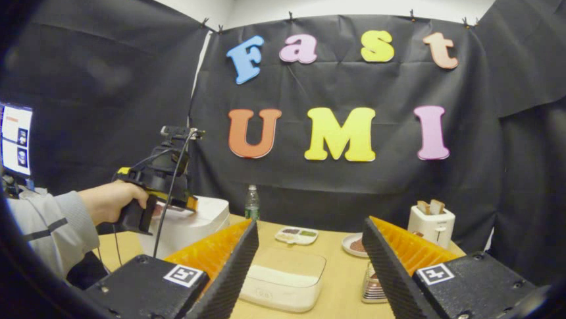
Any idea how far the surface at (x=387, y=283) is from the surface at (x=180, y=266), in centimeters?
11.3
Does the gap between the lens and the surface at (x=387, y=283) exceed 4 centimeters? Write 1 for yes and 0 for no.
1
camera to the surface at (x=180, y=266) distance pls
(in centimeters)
8.4
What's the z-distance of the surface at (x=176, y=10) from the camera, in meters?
1.018
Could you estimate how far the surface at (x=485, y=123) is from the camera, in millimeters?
725
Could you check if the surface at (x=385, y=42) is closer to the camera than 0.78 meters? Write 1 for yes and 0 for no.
0
